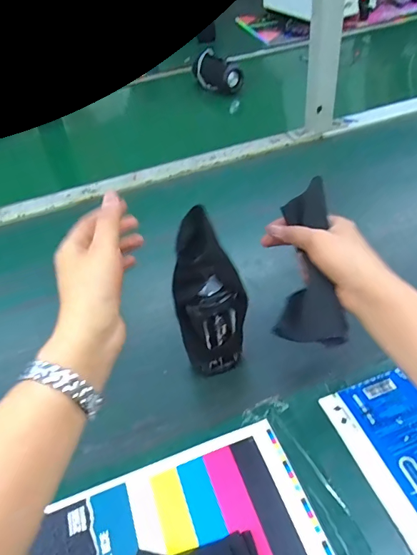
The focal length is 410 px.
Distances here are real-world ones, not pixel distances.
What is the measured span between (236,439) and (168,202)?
1.525ft

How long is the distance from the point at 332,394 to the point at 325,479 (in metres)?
0.087

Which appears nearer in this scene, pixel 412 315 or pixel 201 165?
pixel 412 315

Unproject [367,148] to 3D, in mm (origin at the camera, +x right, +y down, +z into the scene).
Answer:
(303, -246, 782)

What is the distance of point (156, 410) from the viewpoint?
17.54 inches

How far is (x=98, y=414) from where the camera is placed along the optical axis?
0.442 meters

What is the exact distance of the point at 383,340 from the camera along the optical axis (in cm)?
35.9

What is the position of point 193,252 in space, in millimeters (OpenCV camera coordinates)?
(-14, -22, 363)

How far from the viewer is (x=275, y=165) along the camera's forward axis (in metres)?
0.792

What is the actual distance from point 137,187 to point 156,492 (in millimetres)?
525

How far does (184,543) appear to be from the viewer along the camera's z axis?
0.343 meters

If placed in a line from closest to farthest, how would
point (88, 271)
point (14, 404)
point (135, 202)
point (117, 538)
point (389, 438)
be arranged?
point (14, 404)
point (88, 271)
point (117, 538)
point (389, 438)
point (135, 202)

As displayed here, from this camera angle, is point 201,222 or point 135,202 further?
point 135,202

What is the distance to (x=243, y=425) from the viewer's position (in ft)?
1.357

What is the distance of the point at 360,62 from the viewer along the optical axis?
125.7 cm

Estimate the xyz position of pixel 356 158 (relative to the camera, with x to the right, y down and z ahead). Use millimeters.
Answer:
(286, -231, 792)

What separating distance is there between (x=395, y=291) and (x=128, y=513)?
304 mm

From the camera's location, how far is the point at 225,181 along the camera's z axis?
0.754 metres

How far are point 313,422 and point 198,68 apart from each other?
88.9cm

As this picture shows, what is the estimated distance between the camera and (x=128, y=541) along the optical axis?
0.350 m

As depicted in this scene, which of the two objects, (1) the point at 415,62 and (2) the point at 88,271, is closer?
(2) the point at 88,271

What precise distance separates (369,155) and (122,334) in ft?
2.154

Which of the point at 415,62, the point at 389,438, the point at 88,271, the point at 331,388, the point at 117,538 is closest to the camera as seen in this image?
the point at 88,271
